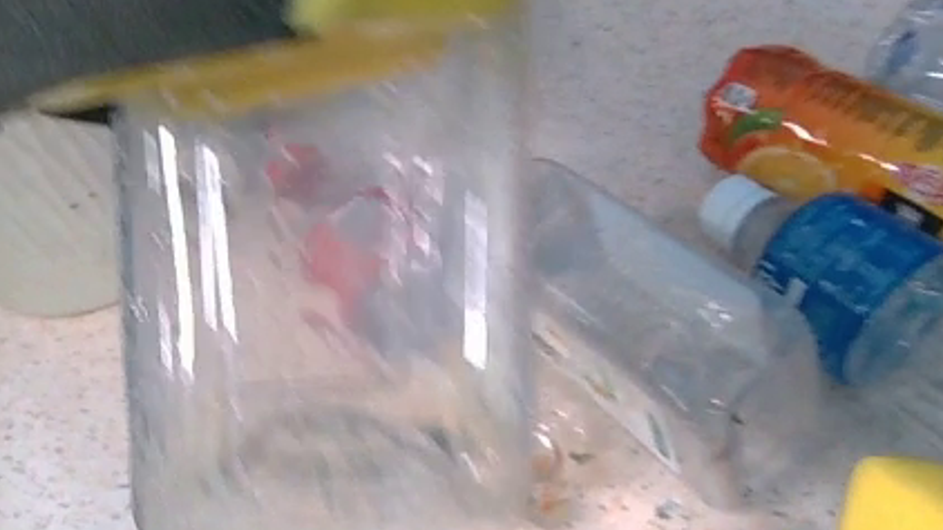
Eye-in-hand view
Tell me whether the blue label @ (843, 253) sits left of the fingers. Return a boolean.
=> false
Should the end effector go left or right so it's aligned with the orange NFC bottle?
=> right
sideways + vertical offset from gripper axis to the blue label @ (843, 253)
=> 0.160 m right, 0.090 m down
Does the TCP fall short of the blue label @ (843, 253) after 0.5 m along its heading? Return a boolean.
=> false
